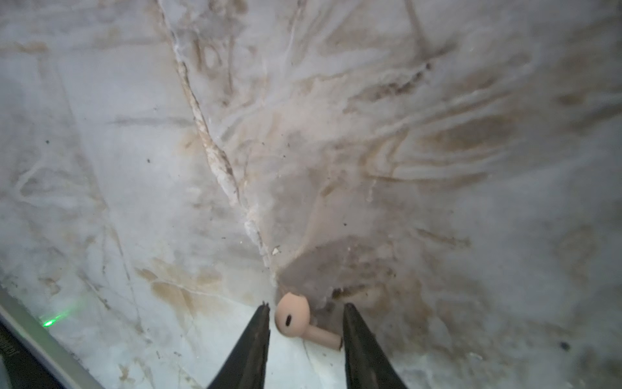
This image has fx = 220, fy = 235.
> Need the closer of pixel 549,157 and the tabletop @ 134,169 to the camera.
Pixel 549,157.
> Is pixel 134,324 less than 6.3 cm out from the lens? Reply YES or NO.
NO.
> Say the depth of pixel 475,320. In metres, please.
0.083 m.
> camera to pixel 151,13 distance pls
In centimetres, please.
10.6 cm.
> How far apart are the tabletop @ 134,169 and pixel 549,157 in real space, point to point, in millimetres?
181 mm.
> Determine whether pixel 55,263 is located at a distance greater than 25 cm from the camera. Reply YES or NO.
NO.
